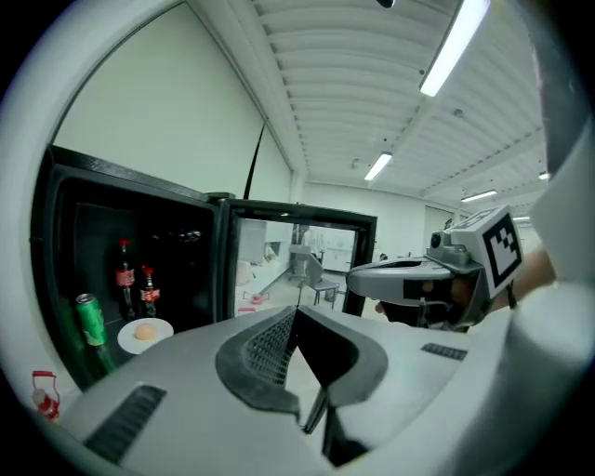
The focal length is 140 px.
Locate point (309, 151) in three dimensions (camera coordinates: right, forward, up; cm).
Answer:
(28.4, 296.1, 201.5)

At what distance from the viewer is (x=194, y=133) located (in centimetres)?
76.2

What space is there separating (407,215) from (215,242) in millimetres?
5165

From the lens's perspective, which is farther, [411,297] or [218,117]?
[218,117]

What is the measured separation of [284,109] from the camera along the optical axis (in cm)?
161.9

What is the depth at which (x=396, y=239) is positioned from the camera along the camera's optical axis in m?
3.795

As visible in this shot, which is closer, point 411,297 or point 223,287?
point 411,297

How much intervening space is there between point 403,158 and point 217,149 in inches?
137.26

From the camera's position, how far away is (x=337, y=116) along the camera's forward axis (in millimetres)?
1789

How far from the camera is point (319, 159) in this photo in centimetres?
327.2

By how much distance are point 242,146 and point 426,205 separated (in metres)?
5.536

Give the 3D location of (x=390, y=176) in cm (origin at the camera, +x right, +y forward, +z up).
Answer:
(262.7, 330.7, 171.2)

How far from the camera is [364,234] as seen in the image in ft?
1.032

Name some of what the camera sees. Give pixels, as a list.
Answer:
- green can (90, 319)

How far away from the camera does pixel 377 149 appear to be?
7.799ft

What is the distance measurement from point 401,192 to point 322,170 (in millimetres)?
2618

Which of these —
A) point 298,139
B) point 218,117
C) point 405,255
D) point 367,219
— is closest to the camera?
point 367,219

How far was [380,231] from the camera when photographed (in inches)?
153.26
